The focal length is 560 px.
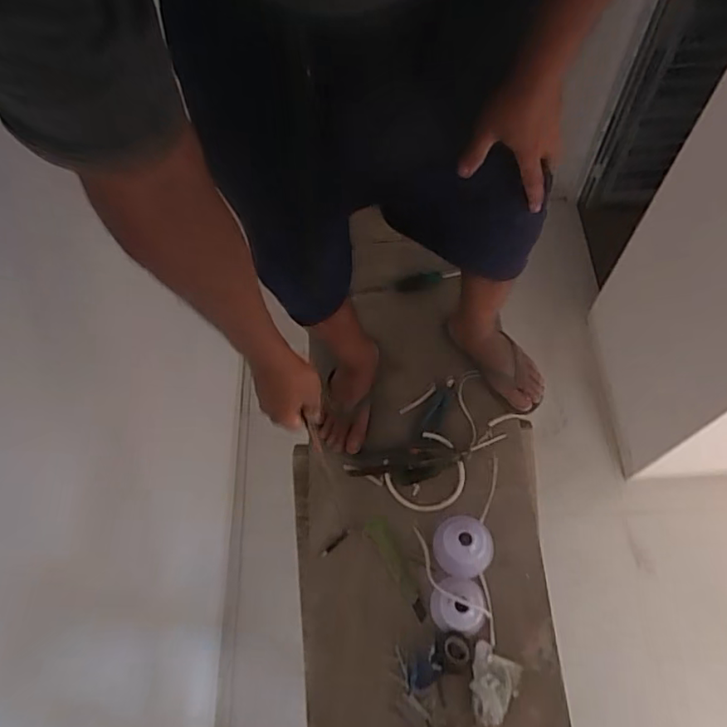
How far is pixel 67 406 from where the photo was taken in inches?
46.16

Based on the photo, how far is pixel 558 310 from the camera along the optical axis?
102.89 inches

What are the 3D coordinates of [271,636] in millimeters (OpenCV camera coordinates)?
(-346, 1031, 2105)

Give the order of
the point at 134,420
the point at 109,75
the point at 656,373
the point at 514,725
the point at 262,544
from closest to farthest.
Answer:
the point at 109,75, the point at 514,725, the point at 134,420, the point at 656,373, the point at 262,544

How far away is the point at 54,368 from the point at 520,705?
106.1 centimetres

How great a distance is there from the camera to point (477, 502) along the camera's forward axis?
990 mm

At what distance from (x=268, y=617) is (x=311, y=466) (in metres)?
1.386

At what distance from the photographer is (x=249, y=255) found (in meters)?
0.503

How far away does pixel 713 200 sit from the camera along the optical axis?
151.1cm

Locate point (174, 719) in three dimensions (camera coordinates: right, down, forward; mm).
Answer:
(-535, 1009, 1580)

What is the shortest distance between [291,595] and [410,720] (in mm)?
1467

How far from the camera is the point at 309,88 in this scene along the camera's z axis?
0.569 meters

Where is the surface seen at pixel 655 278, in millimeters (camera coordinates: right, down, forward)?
(948, -276, 1814)

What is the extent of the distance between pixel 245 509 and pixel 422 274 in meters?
1.425

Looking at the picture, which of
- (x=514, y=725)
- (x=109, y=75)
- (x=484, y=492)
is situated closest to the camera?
(x=109, y=75)

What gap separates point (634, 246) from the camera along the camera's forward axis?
1940mm

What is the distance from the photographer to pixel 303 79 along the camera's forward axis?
562 millimetres

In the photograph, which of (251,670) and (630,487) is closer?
(251,670)

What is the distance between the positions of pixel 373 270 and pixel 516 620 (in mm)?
731

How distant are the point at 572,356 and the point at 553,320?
20.2cm

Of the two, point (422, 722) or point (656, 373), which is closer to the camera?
point (422, 722)

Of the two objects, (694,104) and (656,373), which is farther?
(694,104)

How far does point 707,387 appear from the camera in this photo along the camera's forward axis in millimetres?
1572
